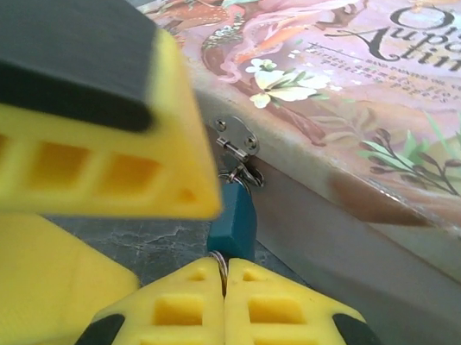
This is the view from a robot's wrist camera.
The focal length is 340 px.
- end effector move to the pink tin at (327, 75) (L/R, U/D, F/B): right: 4 centimetres, up: 4 centimetres and forward: 6 centimetres
